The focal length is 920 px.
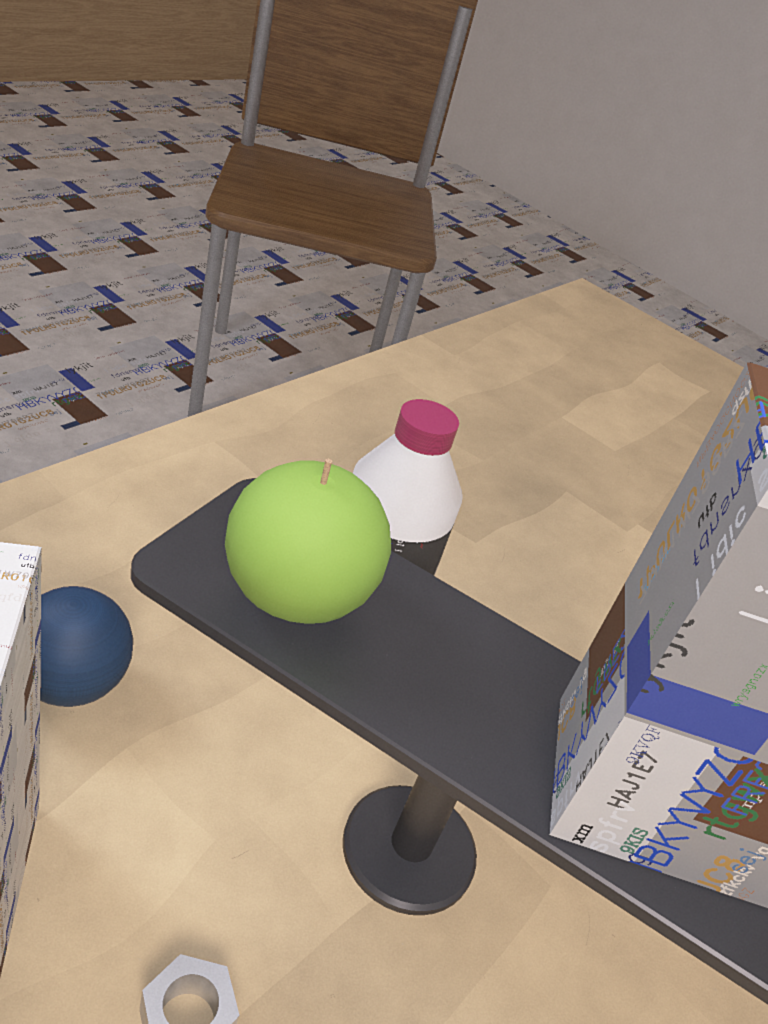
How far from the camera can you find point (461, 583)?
584 millimetres

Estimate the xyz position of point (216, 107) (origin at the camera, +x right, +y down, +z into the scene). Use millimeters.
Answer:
(-641, -1549, 3540)

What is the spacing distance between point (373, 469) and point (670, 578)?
0.22 meters

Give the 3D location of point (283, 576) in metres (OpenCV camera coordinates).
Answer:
(-0.036, 0.023, 0.328)

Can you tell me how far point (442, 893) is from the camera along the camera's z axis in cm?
40.9

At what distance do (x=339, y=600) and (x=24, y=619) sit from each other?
107mm

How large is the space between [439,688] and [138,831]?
0.516 ft

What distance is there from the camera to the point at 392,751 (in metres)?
0.33

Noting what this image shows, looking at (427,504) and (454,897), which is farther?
(427,504)

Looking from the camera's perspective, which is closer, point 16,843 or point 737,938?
point 737,938

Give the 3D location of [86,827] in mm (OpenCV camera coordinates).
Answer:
(-129, 137, 402)

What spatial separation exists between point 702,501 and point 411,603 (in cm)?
15.0

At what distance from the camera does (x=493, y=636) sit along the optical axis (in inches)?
15.10

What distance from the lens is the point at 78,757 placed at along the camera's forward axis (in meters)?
0.43

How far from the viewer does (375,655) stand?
1.181 ft

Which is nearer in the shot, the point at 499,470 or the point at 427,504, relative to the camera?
the point at 427,504

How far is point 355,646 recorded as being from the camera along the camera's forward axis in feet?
1.19

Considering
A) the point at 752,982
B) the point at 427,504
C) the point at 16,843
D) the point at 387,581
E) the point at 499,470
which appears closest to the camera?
the point at 752,982

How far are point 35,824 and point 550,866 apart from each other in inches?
9.31

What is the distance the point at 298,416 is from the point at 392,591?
32.0cm

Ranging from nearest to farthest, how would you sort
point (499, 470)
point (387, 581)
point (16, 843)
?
point (16, 843) → point (387, 581) → point (499, 470)

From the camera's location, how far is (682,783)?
286mm

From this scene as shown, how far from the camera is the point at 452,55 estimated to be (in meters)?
1.86
